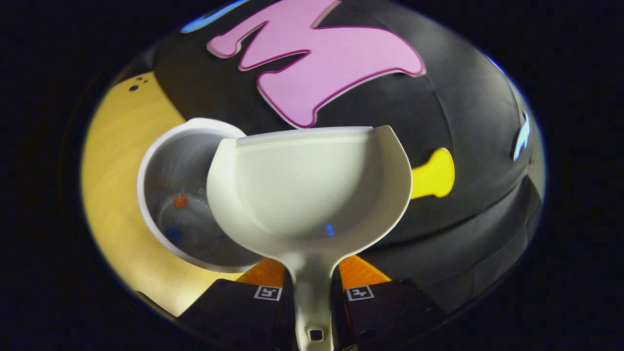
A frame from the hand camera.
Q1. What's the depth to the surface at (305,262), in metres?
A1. 0.103 m

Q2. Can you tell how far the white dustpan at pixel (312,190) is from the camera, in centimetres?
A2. 15.2 cm

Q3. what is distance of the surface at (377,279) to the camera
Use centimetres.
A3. 7.5 cm

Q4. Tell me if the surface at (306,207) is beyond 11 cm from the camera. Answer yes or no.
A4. Yes

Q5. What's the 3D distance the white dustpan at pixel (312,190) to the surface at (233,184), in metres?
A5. 0.087 m

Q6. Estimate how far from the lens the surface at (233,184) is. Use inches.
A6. 6.1 in

